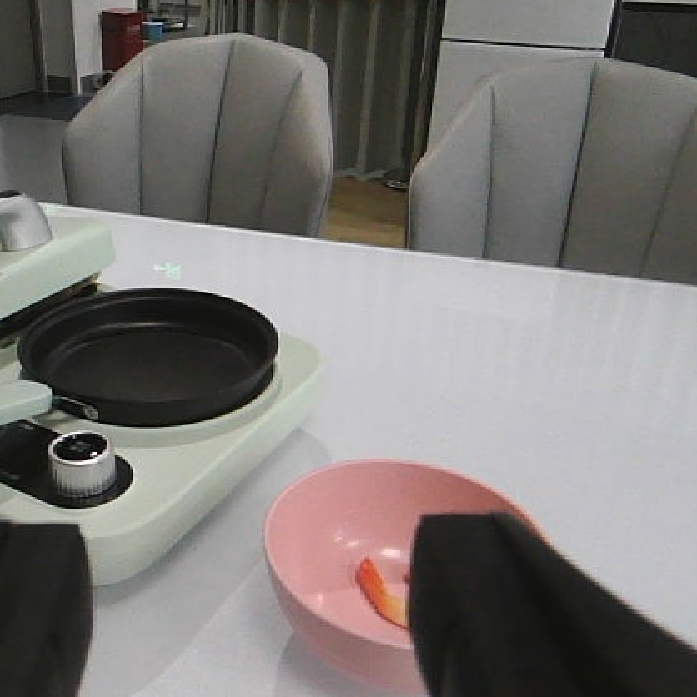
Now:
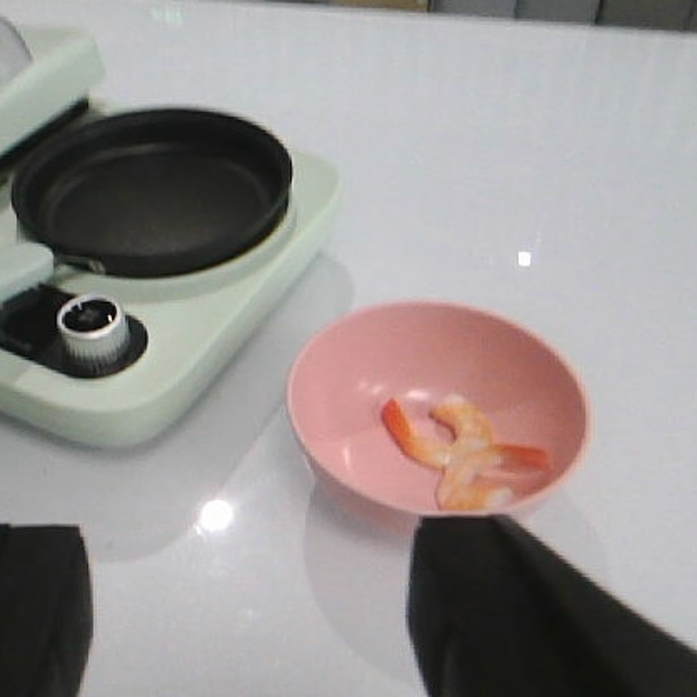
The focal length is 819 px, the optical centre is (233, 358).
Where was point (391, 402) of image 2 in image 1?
[365, 560]
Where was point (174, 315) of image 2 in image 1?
[160, 458]
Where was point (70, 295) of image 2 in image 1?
[63, 433]
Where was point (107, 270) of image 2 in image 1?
[100, 416]
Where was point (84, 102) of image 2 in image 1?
[93, 285]
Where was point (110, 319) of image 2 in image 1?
[100, 451]
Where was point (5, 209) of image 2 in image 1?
[10, 362]
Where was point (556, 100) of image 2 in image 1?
[521, 322]
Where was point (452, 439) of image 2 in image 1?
hidden
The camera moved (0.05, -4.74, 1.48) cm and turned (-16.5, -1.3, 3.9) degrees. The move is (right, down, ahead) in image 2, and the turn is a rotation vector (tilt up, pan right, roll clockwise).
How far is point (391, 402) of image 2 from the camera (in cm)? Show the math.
Match in image 1: (365, 560)
Lens distortion: small
With the camera's turn undone = (365, 560) rotated by (16.5, 1.3, -3.9) degrees = (386, 311)
Parallax in y = 311 - 402 = -91 px
Pixels from centre = 311 - 358 = -47 px
Depth = (focal length * move down - pixels from centre * move ahead) / parallax = (819 * (-4.74) - (-47) * 1.48) / (-91) = (-3882.06 - (-69.56)) / (-91) = -3812.5 / (-91) = 41.9 cm
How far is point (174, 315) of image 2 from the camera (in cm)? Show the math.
Match in image 1: (160, 458)
Lens distortion: small
With the camera's turn undone = (160, 458) rotated by (16.5, 1.3, -3.9) degrees = (177, 225)
Parallax in y = 225 - 315 = -90 px
Pixels from centre = 225 - 358 = -133 px
Depth = (focal length * move down - pixels from centre * move ahead) / parallax = (819 * (-4.74) - (-133) * 1.48) / (-90) = (-3882.06 - (-196.84)) / (-90) = -3685.22 / (-90) = 40.9 cm
